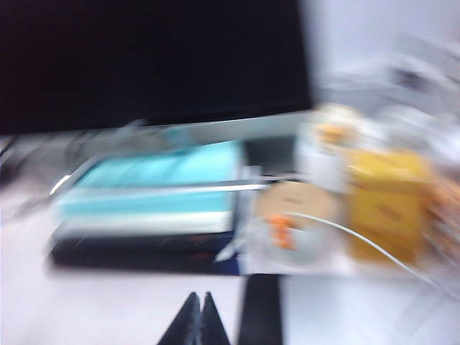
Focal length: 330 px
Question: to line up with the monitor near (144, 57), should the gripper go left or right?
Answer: left

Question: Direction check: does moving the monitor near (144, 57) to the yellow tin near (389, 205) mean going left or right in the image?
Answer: right

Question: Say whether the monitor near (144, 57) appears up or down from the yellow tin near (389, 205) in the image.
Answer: up

